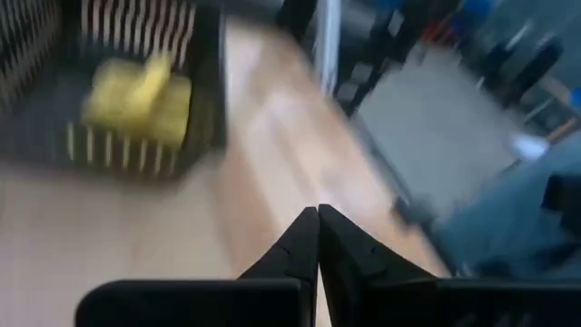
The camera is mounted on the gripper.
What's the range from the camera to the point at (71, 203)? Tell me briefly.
About 14.1 cm from the camera.
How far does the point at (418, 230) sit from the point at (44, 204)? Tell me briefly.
Best guess: 26.8 cm.
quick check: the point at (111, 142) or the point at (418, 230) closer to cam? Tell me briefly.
The point at (111, 142), by the look of it.
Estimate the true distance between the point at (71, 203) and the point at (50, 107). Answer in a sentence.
That's roughly 6.5 cm.
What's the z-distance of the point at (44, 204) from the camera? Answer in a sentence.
It's 13.5 cm away.
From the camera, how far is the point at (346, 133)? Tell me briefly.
31.3 cm or so.
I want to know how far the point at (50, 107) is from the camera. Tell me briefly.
Roughly 16.6 cm.
